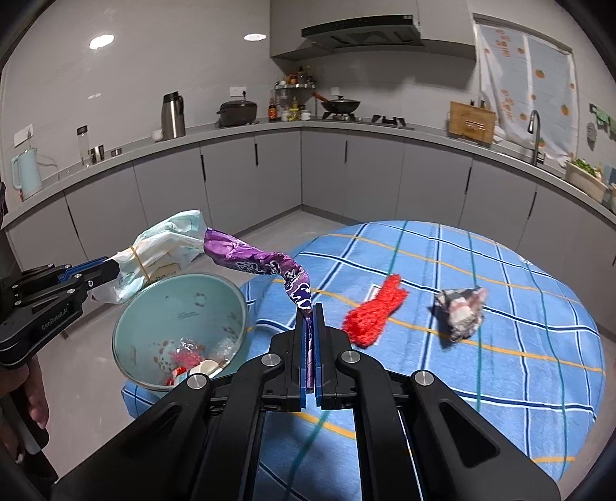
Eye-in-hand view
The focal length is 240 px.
Relative to the red fuzzy knitted strip @ (374,312), the surface at (468,182) is further back by 83.0 cm.
The depth of the light teal metal-rimmed bucket @ (127,320) is 29.2 cm.
The distance from the camera to the surface at (237,213) comes out to 153.5 cm.
Depth comparison of the surface at (456,179) and the crinkled purple foil wrapper @ (258,262): the farther is the surface at (456,179).
The surface at (448,124) sits 139.1 cm from the camera.
